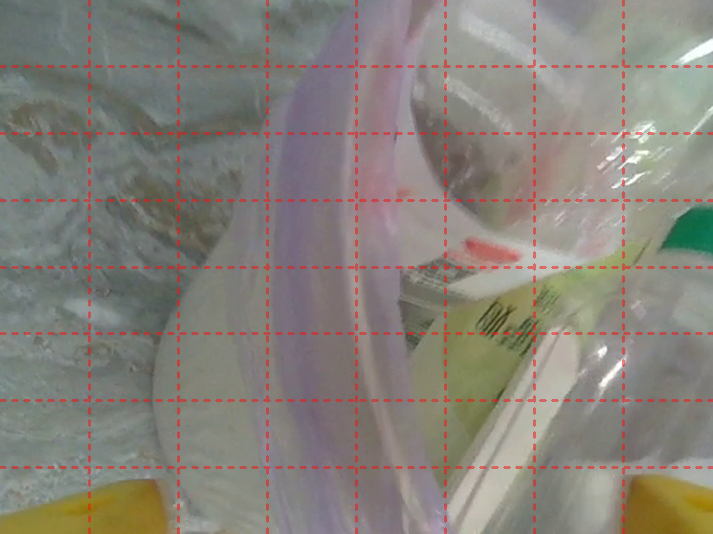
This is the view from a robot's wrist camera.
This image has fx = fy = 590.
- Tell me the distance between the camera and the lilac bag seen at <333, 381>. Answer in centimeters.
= 10.8
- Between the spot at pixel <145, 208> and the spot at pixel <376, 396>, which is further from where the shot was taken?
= spot at pixel <145, 208>
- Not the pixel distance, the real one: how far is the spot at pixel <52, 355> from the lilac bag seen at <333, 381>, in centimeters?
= 29.6
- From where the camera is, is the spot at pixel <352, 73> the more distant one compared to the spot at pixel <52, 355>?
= No.
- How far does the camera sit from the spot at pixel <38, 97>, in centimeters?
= 38.2
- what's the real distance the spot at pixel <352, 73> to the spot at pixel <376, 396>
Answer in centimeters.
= 6.2
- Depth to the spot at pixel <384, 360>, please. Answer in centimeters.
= 10.4
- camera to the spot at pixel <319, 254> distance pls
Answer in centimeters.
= 11.2
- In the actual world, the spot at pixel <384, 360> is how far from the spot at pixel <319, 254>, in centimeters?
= 2.4
